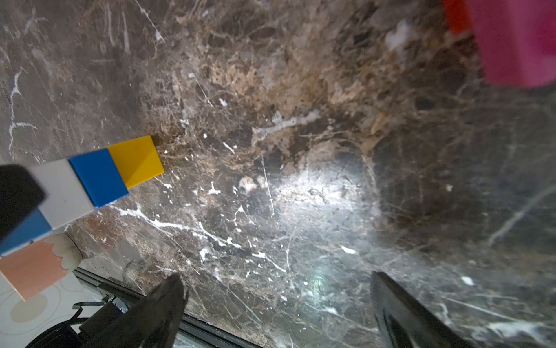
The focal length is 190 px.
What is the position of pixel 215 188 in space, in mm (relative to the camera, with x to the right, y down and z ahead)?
(-49, 11, 155)

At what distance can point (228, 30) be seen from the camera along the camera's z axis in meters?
0.104

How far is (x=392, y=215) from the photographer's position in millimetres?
102

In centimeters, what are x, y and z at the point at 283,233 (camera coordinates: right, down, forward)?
(0.5, 4.1, 14.1)

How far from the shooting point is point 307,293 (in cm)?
15.4

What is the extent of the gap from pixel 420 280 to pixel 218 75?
0.525ft

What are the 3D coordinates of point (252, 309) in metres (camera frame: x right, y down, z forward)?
(-0.025, 0.131, 0.201)

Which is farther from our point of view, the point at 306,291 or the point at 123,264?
the point at 123,264

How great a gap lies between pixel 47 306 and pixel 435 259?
33.51 inches

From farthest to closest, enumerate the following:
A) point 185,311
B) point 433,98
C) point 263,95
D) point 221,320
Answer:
point 185,311 → point 221,320 → point 263,95 → point 433,98

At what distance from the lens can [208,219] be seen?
175 millimetres

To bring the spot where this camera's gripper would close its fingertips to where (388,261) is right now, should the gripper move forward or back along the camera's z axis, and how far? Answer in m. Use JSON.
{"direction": "forward", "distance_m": 0.018}

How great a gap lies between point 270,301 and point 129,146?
171mm

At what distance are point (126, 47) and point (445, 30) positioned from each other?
0.187 meters

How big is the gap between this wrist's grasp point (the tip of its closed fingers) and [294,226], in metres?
0.044

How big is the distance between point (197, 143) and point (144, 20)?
79 millimetres

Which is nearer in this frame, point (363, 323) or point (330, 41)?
point (330, 41)

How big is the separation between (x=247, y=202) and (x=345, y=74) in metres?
0.100

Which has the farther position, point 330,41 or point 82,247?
point 82,247

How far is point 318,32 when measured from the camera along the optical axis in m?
0.087

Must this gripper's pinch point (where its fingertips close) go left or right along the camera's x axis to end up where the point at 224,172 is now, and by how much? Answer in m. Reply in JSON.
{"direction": "left", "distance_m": 0.040}

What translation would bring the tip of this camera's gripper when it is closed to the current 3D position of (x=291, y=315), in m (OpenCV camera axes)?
(0.013, 0.069, 0.080)

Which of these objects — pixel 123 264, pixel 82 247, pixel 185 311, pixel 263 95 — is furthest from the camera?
pixel 82 247

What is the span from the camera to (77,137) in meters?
0.229

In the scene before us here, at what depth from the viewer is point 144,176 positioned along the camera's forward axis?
15.7 cm

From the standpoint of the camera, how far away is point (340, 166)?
105 mm

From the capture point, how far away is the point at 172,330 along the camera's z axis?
0.284 ft
